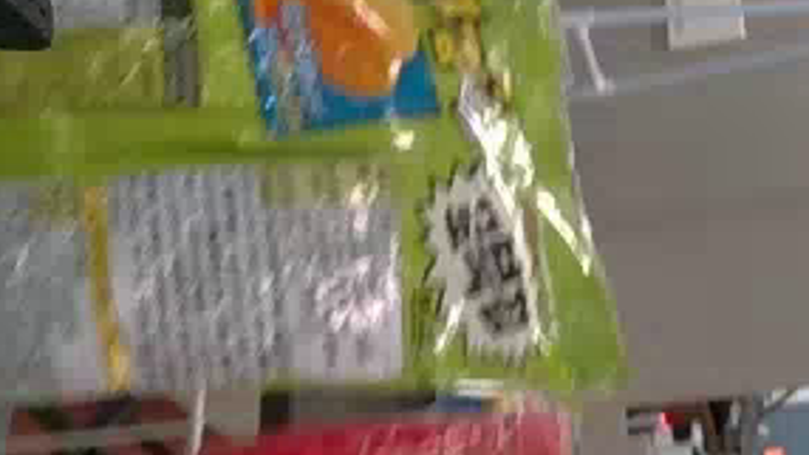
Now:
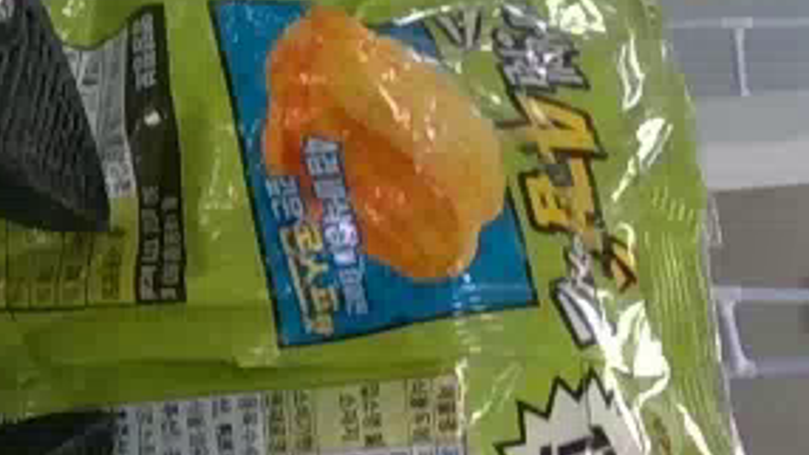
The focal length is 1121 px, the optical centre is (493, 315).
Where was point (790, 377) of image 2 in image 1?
[643, 92]
